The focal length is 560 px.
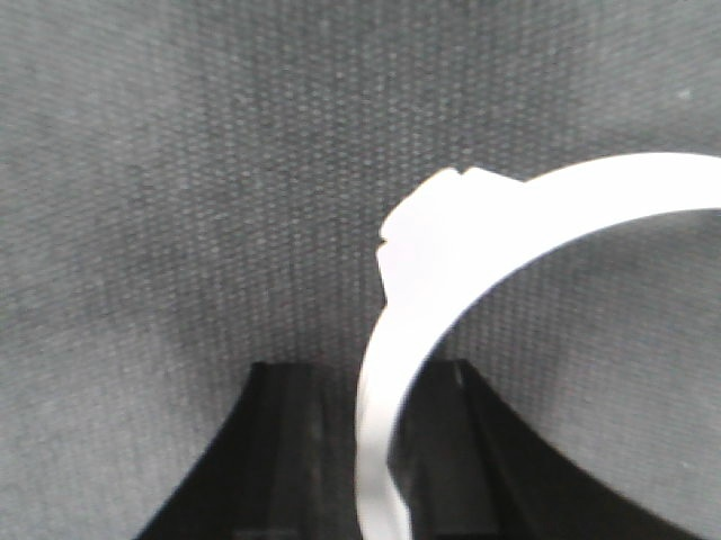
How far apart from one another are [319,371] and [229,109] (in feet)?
0.20

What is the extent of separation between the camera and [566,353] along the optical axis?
0.12 meters

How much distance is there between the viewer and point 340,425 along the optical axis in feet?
0.43

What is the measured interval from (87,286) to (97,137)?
0.03 meters

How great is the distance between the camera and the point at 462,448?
86 mm

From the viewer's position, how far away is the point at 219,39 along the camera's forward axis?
0.11m

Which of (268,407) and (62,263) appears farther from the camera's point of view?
(62,263)

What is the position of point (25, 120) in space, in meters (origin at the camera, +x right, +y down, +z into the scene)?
(-0.068, -0.027, 0.115)

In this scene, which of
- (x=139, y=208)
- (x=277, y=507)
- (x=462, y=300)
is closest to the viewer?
(x=277, y=507)

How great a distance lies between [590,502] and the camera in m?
0.07

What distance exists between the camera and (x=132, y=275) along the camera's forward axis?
123 mm

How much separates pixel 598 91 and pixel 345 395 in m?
0.08

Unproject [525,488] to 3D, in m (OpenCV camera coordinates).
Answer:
(0.021, 0.030, 0.070)

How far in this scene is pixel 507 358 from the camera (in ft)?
0.40

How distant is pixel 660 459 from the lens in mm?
128

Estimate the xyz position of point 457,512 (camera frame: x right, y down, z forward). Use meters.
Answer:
(0.013, 0.035, 0.075)

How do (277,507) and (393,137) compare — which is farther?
(393,137)

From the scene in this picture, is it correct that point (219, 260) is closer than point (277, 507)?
No

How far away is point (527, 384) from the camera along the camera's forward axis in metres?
0.12

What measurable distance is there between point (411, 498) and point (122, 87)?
0.306 feet

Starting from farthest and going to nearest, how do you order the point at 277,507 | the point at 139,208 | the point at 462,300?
the point at 139,208
the point at 462,300
the point at 277,507

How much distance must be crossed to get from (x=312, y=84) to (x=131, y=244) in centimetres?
5.2
